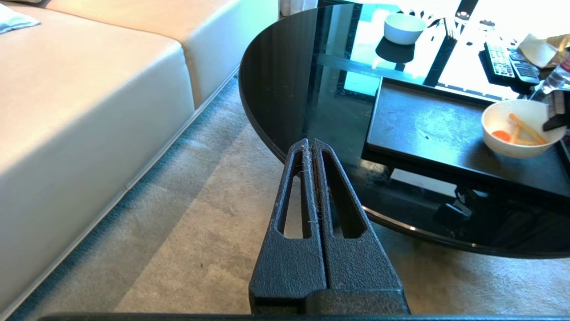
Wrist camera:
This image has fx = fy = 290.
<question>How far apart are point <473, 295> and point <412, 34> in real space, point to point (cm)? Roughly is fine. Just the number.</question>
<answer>74</answer>
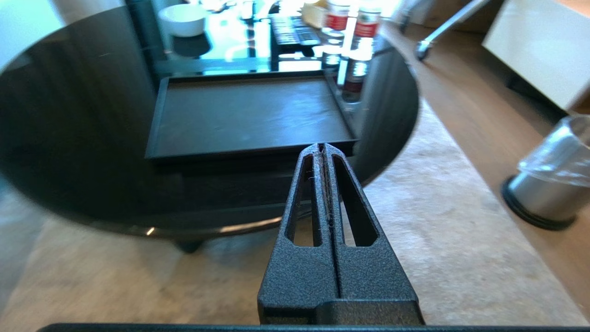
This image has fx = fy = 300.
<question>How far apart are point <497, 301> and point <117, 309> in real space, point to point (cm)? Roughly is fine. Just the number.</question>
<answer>99</answer>
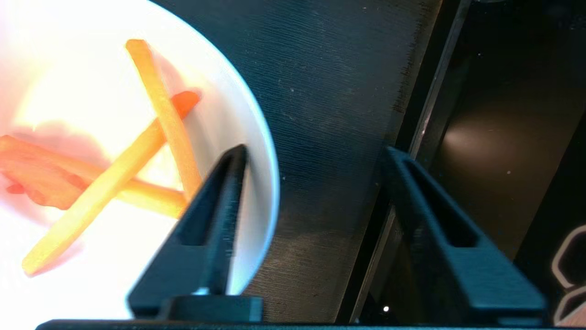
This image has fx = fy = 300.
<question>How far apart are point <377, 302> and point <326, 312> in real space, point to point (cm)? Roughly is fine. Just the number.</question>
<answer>3</answer>
